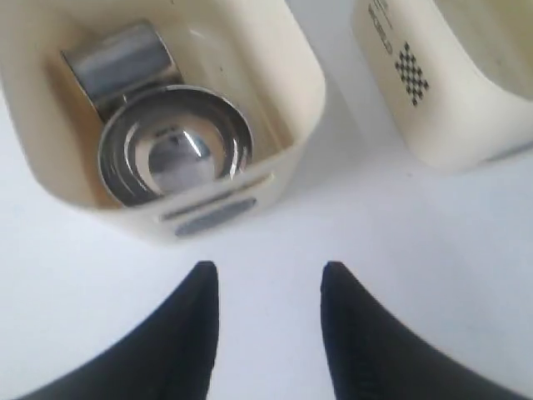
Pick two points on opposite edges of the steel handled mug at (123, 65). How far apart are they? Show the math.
Actual size: about 7.6 cm
Edge pixels: (81, 87), (165, 45)
Apparent size = sqrt((165 - 81)^2 + (87 - 45)^2) = 94 px
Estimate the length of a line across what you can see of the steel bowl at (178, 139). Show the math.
Actual size: about 12.0 cm
Edge pixels: (99, 160), (244, 118)
Apparent size = sqrt((244 - 99)^2 + (160 - 118)^2) = 151 px
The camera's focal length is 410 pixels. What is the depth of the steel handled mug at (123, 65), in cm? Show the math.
Distance = focal length * actual size / apparent size = 410 * 7.6 / 94 = 33.1 cm
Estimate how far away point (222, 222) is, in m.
0.352
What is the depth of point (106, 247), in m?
0.367
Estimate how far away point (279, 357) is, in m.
0.336
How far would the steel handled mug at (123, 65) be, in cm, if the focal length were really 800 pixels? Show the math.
Distance = focal length * actual size / apparent size = 800 * 7.6 / 94 = 64.7 cm
